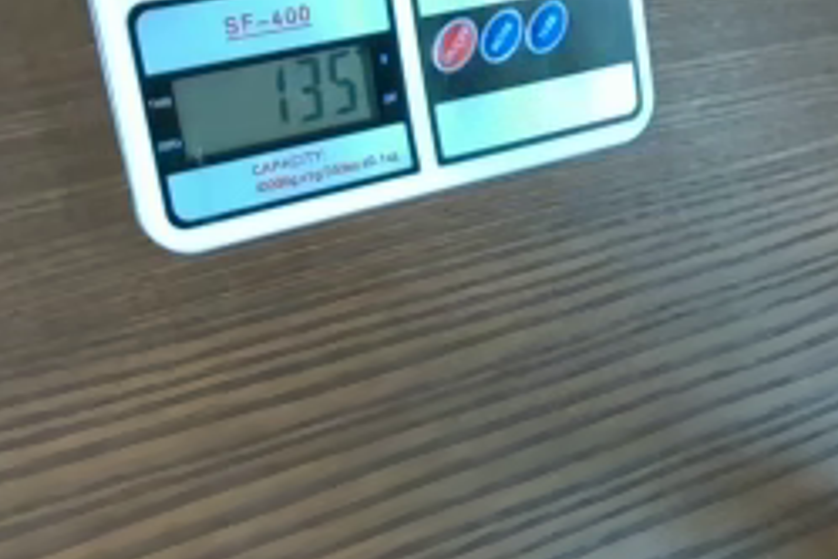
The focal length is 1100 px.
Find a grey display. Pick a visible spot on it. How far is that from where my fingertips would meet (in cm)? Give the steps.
Where the fingertips would meet: at (436, 557), depth ≈ 9.5 cm
Grey display: at (267, 102), depth ≈ 27.3 cm
Ahead = object depth - fingertip depth = 27.3 - 9.5 = 17.8 cm
Right of the fingertips ≈ -4.4 cm
Down from the fingertips ≈ -5.1 cm
Total distance = √(ahead² + right² + down²) = √(17.8² + (-4.4)² + (-5.1)²) = 19.0 cm
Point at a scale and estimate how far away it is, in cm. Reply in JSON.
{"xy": [371, 21], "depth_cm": 28.2}
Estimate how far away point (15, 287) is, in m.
0.265
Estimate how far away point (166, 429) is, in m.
0.280
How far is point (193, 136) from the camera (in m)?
0.266
